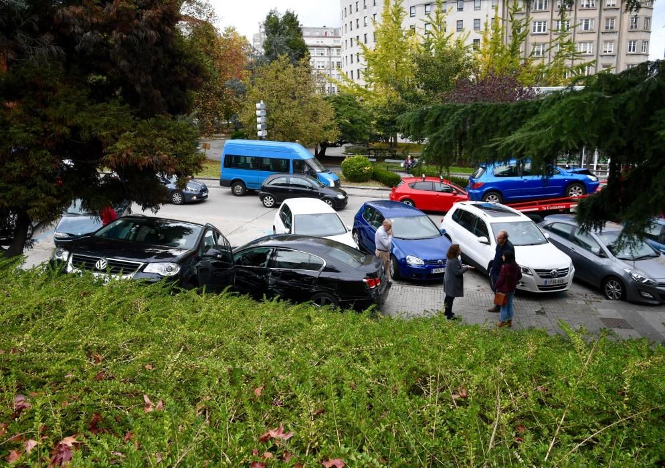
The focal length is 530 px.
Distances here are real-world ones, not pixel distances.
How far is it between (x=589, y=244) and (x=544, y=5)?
68798 mm

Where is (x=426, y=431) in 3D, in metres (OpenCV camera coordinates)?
(0.57, 1.19, 3.17)

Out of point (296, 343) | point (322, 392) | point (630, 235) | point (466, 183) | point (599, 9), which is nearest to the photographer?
point (322, 392)

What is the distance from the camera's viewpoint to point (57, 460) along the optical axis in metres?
3.05

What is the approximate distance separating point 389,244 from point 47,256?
886 cm

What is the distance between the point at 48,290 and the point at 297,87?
92.3 feet

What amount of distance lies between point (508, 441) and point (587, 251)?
11060mm

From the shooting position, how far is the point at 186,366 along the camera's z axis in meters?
4.01

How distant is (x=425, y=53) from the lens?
4225 cm

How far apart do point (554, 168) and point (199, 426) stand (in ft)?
25.1

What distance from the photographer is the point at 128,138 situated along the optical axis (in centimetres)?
824

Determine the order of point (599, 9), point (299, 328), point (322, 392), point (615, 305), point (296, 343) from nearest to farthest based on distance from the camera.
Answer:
point (322, 392), point (296, 343), point (299, 328), point (615, 305), point (599, 9)

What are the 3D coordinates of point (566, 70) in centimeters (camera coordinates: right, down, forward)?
(2233, -1557, 5000)

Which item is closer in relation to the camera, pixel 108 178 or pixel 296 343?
pixel 296 343

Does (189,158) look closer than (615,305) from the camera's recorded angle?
Yes

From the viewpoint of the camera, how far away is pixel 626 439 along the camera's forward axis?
340 cm

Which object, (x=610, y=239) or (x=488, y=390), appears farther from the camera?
(x=610, y=239)

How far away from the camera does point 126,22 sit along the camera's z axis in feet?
28.8

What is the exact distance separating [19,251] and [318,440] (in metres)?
8.19

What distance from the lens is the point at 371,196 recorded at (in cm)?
2598

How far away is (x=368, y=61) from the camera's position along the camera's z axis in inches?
1984

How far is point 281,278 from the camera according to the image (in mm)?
9773

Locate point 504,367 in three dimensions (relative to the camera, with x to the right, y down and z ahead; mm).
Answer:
(1371, 1066, 4195)
